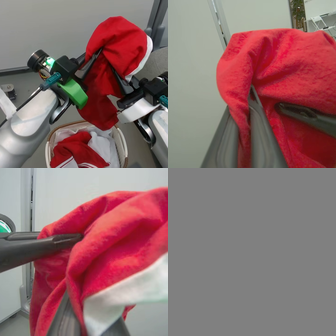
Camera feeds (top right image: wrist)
camera depth of the spot at column 189, row 53: 20.7 inches
distance from camera to the spot at column 201, row 76: 22.9 inches
the spot at column 181, row 102 depth: 20.2 inches
camera range to the spot at column 191, row 37: 20.6 inches
lens-to-spot at column 191, row 41 distance: 20.8 inches
deeper object, the spot at column 174, row 86 vs the spot at column 201, row 72: The spot at column 201, row 72
